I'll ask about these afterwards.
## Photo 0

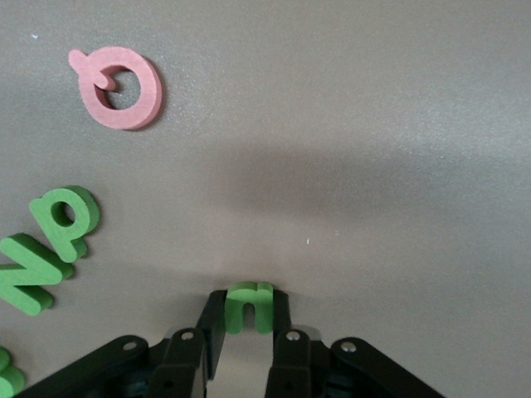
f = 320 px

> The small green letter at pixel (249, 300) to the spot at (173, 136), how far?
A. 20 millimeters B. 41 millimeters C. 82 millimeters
C.
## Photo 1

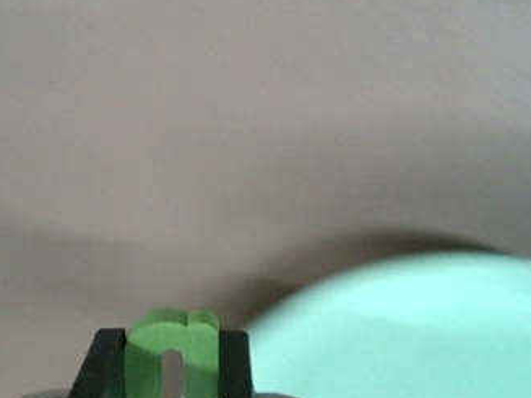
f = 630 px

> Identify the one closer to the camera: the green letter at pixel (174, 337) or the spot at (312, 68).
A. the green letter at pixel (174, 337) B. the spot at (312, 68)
A.
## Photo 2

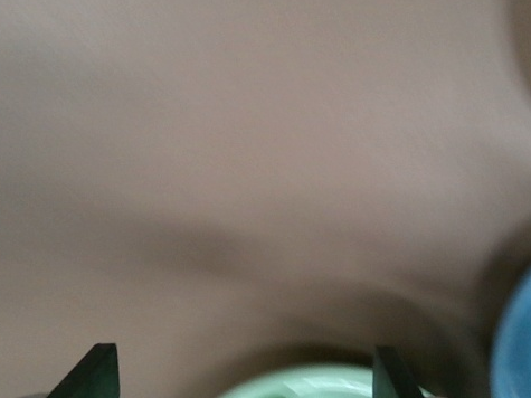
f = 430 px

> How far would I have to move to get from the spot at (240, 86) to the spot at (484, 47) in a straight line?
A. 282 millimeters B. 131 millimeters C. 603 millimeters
B.
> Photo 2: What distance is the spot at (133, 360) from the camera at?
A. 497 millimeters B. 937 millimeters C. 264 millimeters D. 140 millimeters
C.
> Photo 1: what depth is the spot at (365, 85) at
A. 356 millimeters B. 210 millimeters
B.
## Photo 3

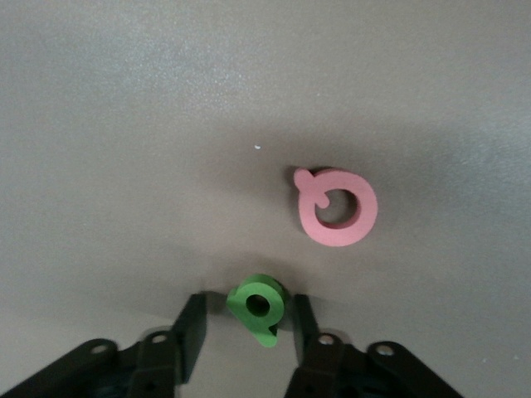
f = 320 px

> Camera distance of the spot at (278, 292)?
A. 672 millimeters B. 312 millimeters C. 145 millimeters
C.
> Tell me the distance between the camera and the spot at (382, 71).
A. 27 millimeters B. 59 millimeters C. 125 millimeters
C.
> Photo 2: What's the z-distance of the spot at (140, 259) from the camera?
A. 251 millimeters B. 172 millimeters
A.
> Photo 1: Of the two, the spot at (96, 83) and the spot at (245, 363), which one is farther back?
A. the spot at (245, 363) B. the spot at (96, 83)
B.
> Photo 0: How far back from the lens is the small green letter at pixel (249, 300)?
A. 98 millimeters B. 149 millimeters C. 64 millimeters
B.
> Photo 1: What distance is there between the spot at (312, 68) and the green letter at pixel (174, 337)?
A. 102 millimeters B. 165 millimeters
A.
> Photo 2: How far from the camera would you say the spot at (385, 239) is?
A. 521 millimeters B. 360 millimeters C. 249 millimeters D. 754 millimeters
C.
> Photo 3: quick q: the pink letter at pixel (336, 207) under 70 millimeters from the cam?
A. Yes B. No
B.
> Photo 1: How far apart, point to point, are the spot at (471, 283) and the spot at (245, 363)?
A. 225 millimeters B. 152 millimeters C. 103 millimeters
C.
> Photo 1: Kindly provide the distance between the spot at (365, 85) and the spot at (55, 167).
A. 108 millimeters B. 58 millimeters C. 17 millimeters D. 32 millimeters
A.
